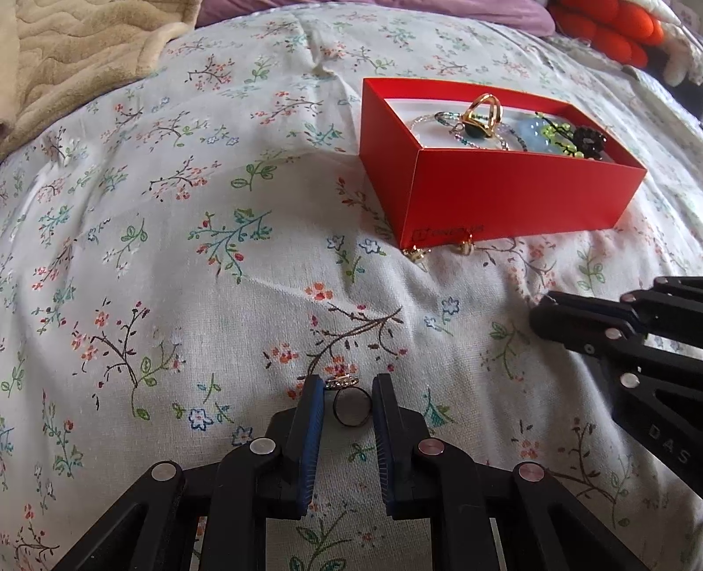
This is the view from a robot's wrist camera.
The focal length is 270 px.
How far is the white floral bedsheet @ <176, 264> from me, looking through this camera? 15.0 cm
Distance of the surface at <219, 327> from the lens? 13.1 cm
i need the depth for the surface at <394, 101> 17.4 cm
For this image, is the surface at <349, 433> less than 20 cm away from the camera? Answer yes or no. yes
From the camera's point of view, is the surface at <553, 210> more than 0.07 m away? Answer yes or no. yes
